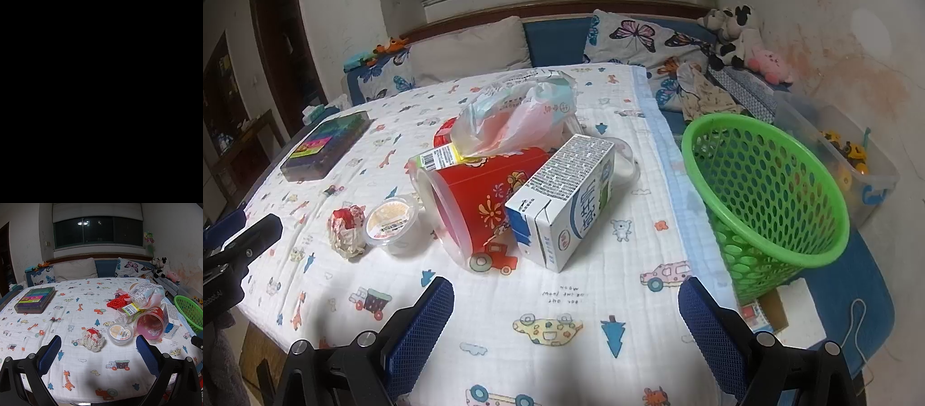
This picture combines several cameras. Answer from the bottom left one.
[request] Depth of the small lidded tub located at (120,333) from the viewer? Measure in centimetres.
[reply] About 23.3 centimetres.
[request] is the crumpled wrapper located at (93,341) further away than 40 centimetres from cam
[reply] No.
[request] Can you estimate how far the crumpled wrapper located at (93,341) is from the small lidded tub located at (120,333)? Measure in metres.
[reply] approx 0.072 metres
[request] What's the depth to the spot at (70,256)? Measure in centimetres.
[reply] Looks like 147.7 centimetres.
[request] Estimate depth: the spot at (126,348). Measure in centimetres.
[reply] Approximately 22.7 centimetres.
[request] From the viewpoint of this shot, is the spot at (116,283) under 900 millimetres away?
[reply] Yes.
